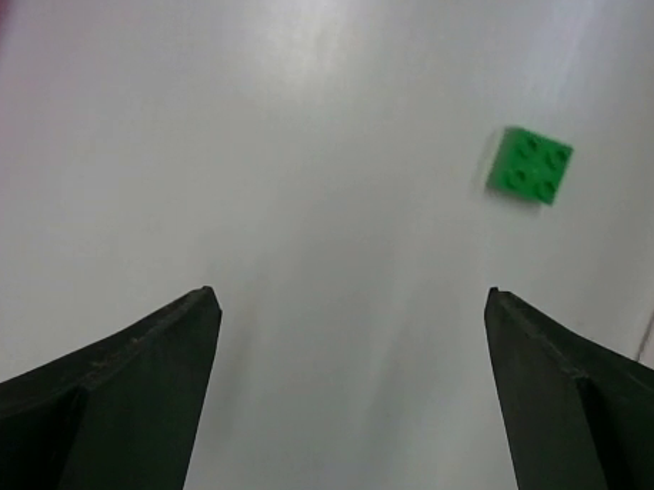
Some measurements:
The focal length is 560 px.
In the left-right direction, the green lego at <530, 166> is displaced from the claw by 9 cm right.
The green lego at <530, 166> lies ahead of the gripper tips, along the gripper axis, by 12 cm.
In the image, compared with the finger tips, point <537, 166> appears higher.
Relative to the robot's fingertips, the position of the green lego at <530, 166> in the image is higher.
